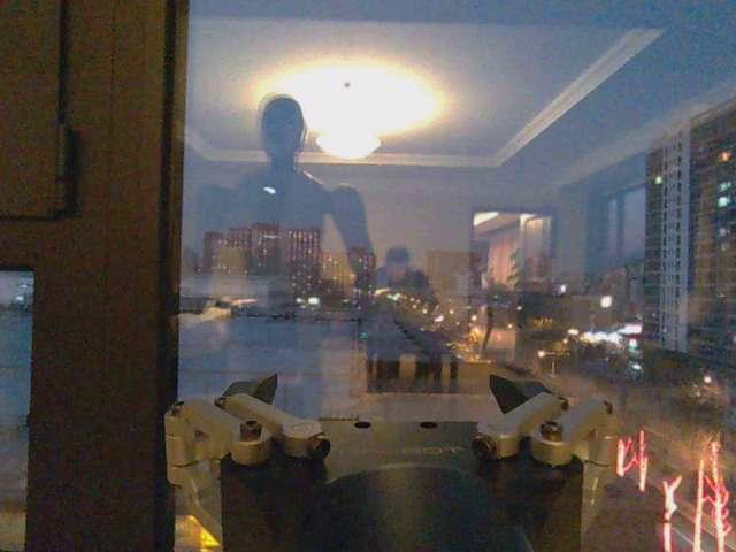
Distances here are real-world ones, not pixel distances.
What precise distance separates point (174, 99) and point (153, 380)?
1.029 ft

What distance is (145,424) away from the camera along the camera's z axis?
49.2cm

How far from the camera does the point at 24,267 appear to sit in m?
0.483

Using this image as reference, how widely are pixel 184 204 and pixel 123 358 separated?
0.184 metres

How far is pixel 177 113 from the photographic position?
50.7cm

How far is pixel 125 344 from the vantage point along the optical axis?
19.26 inches

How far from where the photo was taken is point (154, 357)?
1.609ft

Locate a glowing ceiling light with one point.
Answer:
(347, 109)

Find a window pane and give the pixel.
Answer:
(459, 230)

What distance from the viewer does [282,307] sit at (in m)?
0.526

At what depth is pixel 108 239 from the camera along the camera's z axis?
1.598 ft

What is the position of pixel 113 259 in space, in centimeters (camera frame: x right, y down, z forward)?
(-27.4, -2.2, 48.8)

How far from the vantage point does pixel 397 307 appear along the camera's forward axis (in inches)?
20.80

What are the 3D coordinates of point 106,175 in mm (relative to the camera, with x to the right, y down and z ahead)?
(-280, -113, 486)

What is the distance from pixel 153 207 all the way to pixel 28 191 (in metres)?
0.128

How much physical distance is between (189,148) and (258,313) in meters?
0.206
